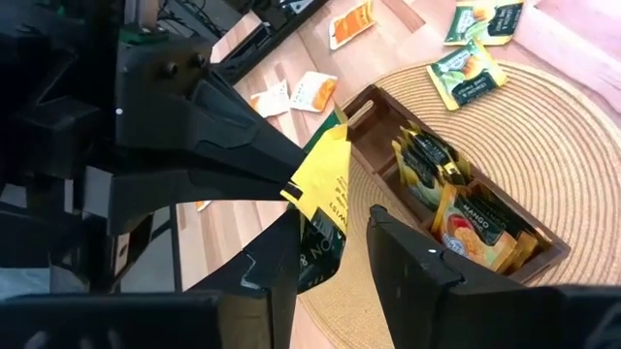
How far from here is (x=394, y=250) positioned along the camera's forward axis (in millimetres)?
79

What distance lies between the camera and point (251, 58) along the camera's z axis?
628mm

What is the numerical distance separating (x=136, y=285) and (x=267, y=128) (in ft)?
7.76

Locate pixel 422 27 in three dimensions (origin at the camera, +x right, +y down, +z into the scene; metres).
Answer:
(0.158, -0.200, 0.435)

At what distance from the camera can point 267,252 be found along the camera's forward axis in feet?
0.24

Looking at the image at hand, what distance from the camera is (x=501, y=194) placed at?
244 millimetres

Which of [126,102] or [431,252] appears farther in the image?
[126,102]

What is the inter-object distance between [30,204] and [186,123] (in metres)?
0.06

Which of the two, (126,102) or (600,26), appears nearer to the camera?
(126,102)

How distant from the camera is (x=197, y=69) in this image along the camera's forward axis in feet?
0.40

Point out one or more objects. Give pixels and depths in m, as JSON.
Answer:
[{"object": "tray", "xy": [543, 233], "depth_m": 0.219}]

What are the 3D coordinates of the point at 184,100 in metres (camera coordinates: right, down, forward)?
(-0.042, -0.024, 0.107)

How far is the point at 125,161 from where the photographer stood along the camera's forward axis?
11.3 cm

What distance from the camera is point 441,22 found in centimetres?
42.0

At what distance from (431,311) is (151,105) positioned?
0.316 ft

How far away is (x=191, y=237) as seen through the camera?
561 millimetres

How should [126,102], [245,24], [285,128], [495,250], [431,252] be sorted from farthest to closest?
[245,24] > [285,128] > [495,250] > [126,102] > [431,252]

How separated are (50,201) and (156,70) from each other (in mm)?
67
